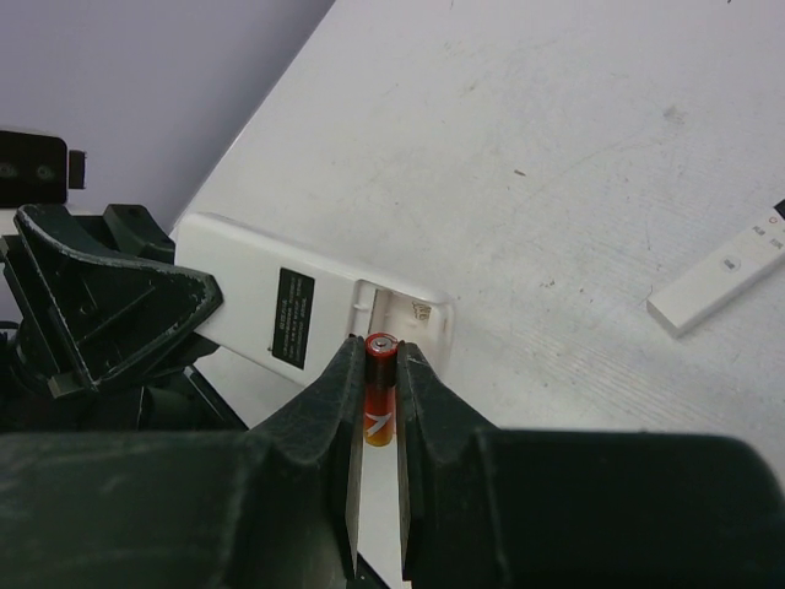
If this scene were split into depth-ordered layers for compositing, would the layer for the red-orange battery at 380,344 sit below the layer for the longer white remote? no
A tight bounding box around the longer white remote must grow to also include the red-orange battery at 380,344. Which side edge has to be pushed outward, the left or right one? left
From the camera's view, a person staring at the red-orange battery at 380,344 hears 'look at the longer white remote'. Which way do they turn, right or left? right
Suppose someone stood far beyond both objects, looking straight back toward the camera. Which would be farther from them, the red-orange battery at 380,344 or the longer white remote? the red-orange battery
